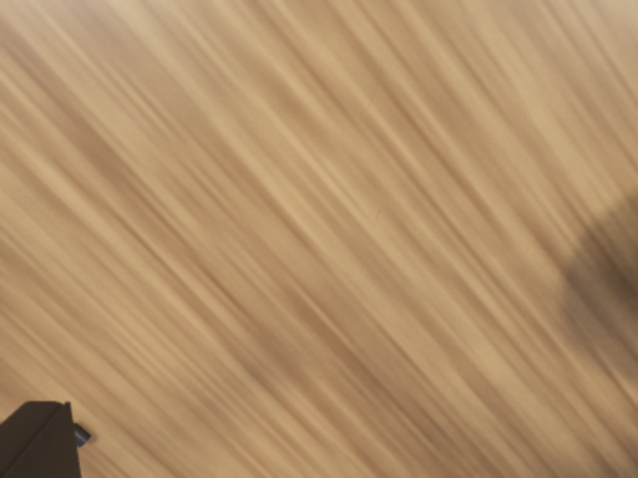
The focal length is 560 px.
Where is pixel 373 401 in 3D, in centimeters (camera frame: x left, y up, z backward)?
(-2.2, -6.7, -23.0)

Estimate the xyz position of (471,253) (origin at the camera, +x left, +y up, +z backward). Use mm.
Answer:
(-57, -5, -212)

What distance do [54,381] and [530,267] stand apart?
19.3 centimetres

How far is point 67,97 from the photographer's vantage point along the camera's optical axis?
0.637ft

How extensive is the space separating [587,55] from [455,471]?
17.2 centimetres

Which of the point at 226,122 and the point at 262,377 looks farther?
the point at 262,377

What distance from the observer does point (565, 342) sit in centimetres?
22.3

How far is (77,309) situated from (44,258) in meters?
0.023

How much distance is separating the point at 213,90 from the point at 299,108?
0.030 m

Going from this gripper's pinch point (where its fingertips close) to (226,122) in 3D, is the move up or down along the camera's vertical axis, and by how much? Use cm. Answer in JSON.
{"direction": "up", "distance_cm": 7.7}

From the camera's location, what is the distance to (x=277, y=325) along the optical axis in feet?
0.721

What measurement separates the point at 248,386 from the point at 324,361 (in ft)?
0.107

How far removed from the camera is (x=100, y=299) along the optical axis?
216mm

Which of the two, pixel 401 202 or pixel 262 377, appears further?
pixel 262 377

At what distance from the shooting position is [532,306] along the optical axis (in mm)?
218

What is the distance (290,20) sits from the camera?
0.187 metres

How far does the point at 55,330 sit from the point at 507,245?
0.582 feet

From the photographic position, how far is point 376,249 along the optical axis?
211mm

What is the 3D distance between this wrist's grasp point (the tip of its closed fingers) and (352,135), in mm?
126

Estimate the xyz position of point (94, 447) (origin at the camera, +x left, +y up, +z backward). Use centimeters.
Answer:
(9.4, -8.8, -23.6)

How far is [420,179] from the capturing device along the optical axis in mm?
203

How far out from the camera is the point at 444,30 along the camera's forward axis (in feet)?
0.618

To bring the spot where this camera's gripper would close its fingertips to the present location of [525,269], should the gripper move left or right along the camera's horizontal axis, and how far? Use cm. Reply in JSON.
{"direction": "right", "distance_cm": 6.6}

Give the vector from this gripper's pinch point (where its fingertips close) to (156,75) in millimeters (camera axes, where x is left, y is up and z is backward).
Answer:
(68, 92, -97)

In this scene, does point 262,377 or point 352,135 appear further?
point 262,377
